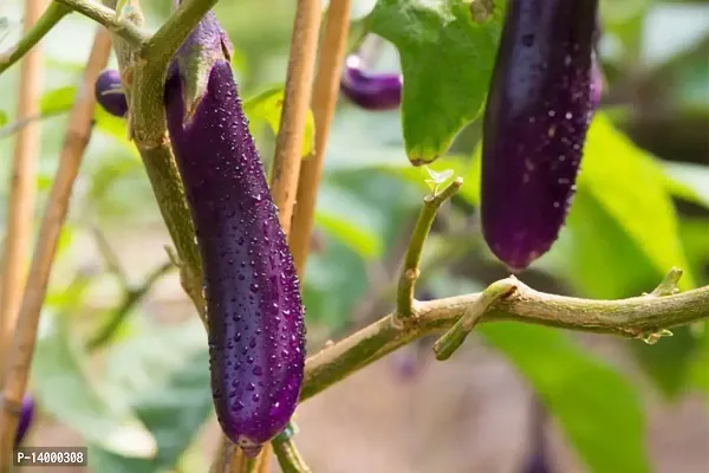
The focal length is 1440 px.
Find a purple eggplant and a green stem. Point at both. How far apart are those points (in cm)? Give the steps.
Purple eggplant: at (235, 247), depth ~ 48.5 cm
Green stem: at (418, 248), depth ~ 53.6 cm
Difference in the image plane ~ 6.4 cm
Depth difference = 53.6 - 48.5 = 5.1 cm
Distance = sqrt(difference in the image plane**2 + depth difference**2) = sqrt(6.4**2 + 5.1**2) = 8.2 cm
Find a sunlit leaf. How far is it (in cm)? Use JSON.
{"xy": [83, 394], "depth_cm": 86.7}
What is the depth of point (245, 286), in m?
0.48
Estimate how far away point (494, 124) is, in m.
0.45
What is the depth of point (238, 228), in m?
0.49
